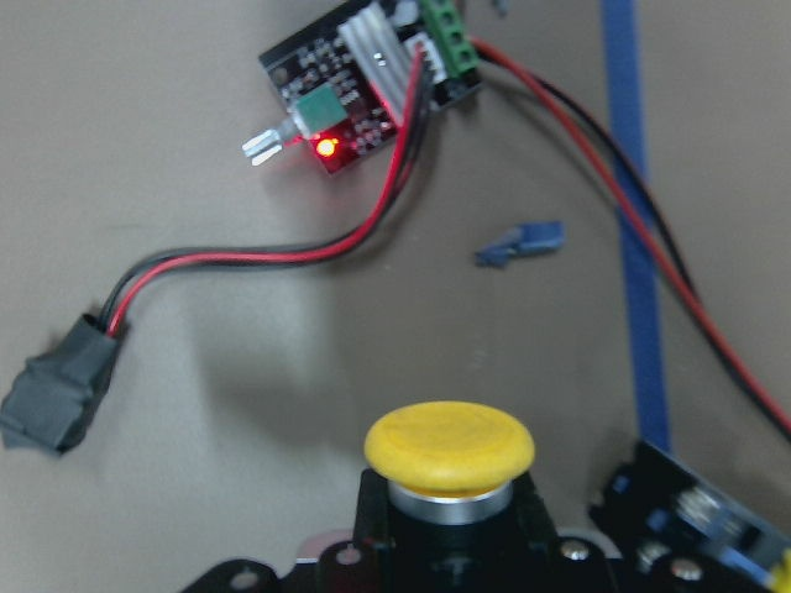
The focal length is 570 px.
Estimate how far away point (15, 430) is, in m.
0.15
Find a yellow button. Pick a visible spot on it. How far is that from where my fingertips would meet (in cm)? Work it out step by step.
Where the fingertips would meet: at (443, 504), depth: about 16.0 cm
Yellow button: at (454, 450), depth: about 12.1 cm
Forward = object depth - fingertip depth = 12.1 - 16.0 = -3.9 cm
Right of the fingertips: about -0.1 cm
Down from the fingertips: about -2.5 cm
Distance = sqrt(forward^2 + right^2 + down^2) = sqrt((-3.9)^2 + (-0.1)^2 + (-2.5)^2) = 4.6 cm
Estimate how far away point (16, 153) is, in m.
0.15
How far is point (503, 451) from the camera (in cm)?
12.3
